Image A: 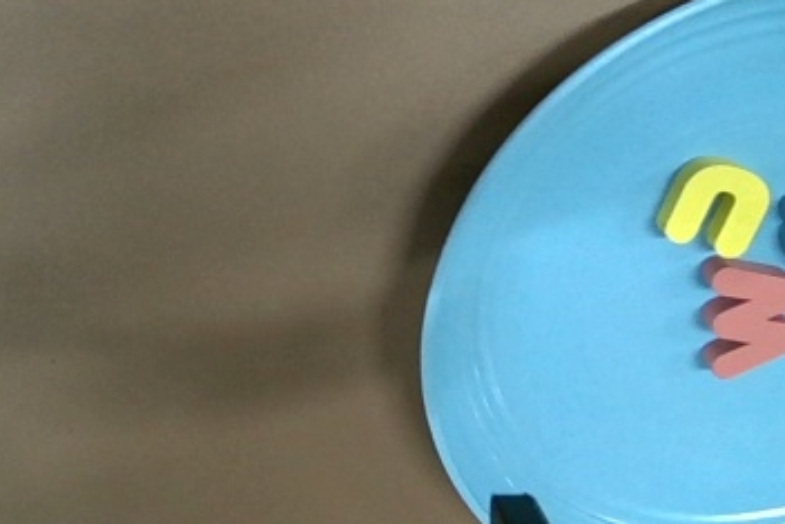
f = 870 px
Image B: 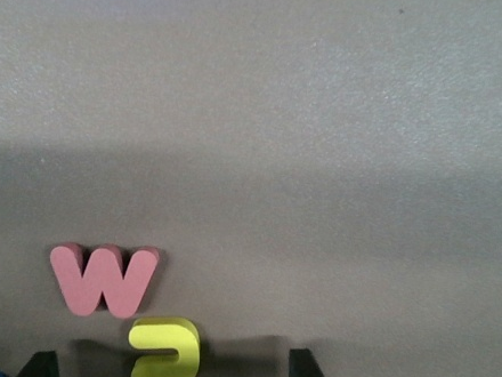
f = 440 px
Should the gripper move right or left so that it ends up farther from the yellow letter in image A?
Left.
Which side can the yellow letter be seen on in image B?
Left.
